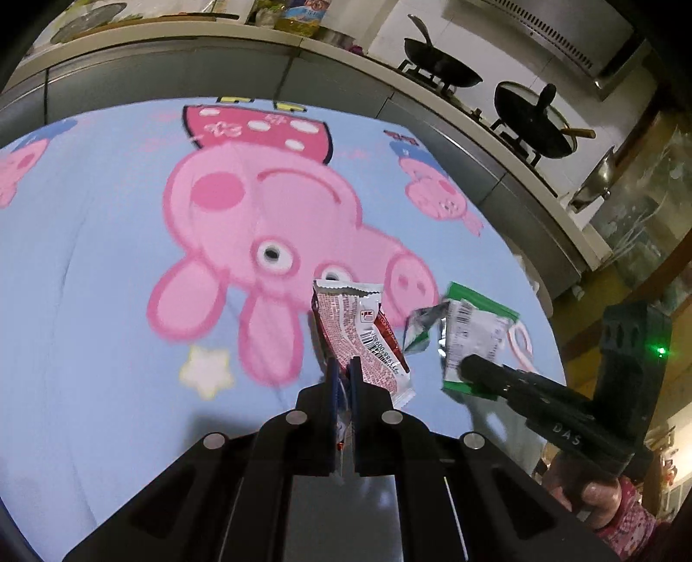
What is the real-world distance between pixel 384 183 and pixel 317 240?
5.95 inches

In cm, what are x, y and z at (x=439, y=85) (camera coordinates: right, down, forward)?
(34.3, -75.3, 67.1)

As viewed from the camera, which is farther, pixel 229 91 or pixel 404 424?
pixel 229 91

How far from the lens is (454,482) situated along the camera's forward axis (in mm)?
56

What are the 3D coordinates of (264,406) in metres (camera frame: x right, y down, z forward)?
(-0.039, 0.055, 0.123)

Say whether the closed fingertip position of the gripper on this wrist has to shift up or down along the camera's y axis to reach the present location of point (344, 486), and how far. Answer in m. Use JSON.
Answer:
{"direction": "down", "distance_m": 0.067}

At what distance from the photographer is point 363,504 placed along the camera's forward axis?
11.5 centimetres

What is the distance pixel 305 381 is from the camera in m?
0.139

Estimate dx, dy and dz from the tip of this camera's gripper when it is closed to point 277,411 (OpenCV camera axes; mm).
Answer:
(-33, 23, -6)

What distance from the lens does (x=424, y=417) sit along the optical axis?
16.1cm

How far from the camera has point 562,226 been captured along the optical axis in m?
0.493

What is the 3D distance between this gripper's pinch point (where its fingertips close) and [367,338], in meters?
0.023

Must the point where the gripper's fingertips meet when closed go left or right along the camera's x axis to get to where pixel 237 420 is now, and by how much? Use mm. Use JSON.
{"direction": "left", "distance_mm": 51}

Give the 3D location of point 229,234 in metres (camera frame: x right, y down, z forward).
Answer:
(-0.075, -0.042, 0.163)

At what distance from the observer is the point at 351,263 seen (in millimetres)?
199

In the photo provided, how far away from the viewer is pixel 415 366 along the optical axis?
178 mm

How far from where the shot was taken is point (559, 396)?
140mm

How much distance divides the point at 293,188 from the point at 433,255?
0.496 feet

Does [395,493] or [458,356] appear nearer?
[395,493]

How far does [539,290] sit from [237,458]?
65.5 cm

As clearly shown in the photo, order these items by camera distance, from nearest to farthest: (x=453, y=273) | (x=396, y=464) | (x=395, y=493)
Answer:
1. (x=396, y=464)
2. (x=395, y=493)
3. (x=453, y=273)

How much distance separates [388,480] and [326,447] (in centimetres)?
9.6

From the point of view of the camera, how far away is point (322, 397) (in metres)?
0.088

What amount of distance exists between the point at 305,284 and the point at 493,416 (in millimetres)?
194

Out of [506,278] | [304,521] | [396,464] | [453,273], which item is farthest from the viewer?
[506,278]

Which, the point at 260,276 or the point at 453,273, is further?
the point at 453,273

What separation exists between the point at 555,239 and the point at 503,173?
0.739 feet
